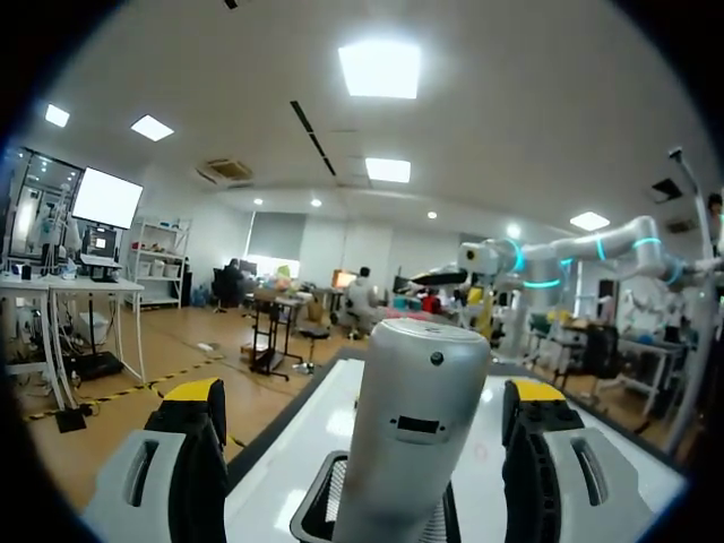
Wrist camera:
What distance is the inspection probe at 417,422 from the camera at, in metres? 0.07m
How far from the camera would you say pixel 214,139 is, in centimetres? 236cm
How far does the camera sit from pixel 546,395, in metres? 0.07m
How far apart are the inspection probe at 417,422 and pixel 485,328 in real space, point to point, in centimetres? 437cm
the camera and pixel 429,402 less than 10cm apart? Yes
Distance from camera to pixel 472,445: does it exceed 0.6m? No
